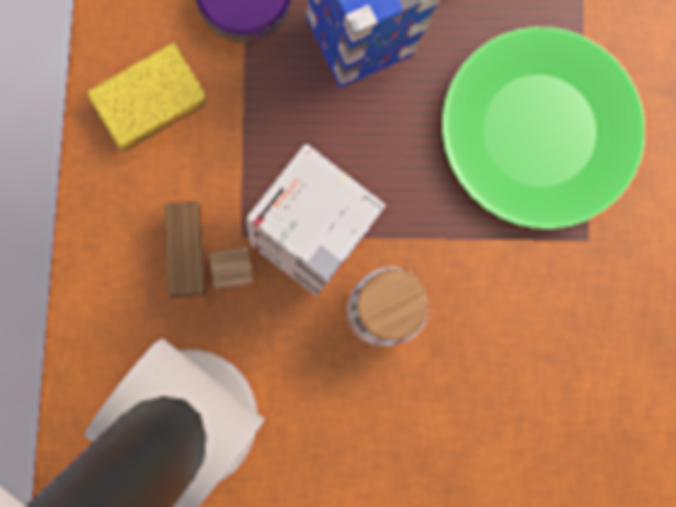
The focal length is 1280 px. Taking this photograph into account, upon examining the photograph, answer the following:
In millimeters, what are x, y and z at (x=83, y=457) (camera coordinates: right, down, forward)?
(-150, 119, 758)

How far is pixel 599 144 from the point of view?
44.06 inches

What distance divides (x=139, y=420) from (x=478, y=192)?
0.402 meters

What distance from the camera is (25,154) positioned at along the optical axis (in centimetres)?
187.4

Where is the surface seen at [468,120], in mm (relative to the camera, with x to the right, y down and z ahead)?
(114, -117, 1110)

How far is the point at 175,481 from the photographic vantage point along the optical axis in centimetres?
79.6

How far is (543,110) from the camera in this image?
1121 mm

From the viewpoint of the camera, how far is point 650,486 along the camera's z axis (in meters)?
1.102

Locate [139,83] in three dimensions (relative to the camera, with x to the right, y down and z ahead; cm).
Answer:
(-16.9, -14.4, 107.9)

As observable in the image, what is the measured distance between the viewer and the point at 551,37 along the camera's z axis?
1110mm

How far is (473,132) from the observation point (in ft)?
3.646

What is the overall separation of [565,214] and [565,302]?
0.251 feet

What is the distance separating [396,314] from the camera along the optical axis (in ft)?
3.283

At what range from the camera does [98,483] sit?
28.16 inches
